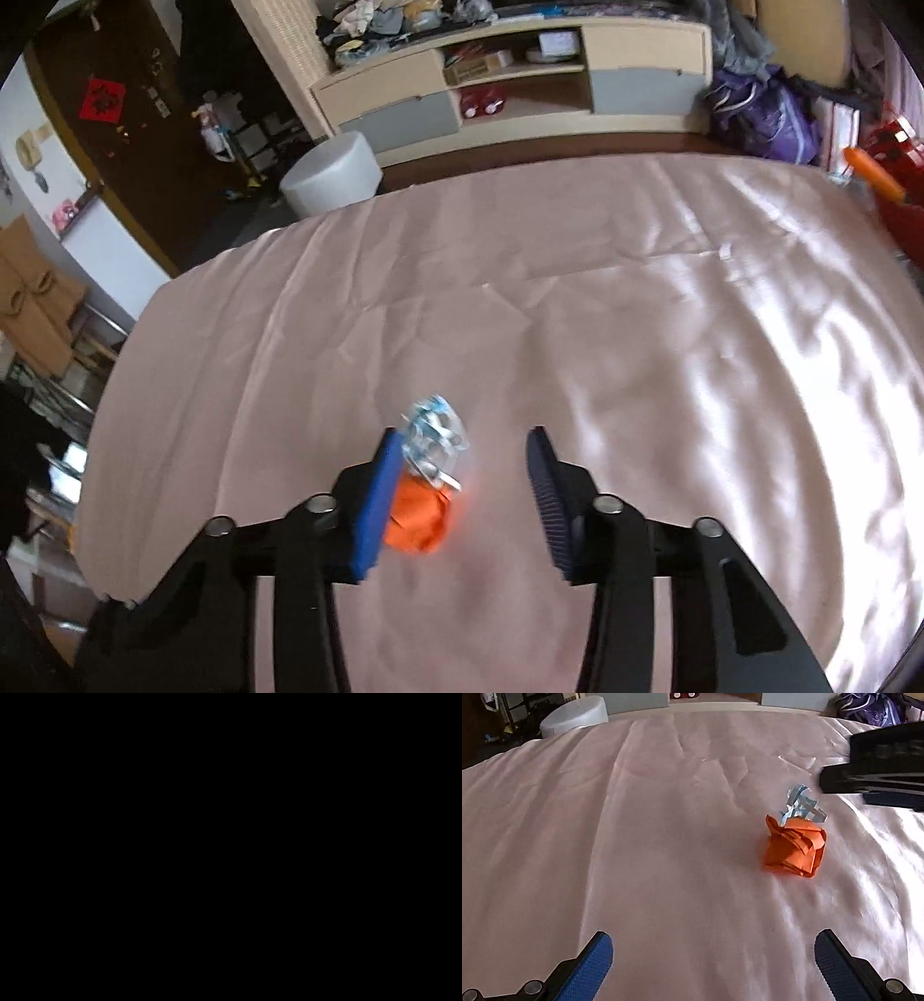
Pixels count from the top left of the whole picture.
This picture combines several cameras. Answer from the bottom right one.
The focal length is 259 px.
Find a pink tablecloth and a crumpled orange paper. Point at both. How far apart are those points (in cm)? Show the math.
Pink tablecloth: pixel (638, 852), depth ≈ 18.9 cm
Crumpled orange paper: pixel (794, 848), depth ≈ 17.1 cm
Difference in the image plane ≈ 11.2 cm
Depth difference = 18.9 − 17.1 = 1.8 cm
Distance = √(difference in the image plane² + depth difference²) = √(11.2² + 1.8²) = 11.3 cm
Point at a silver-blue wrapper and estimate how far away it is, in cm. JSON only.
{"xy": [801, 805], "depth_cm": 18.5}
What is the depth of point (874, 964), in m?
0.138
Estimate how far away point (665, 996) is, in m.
0.129
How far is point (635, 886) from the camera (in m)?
0.171
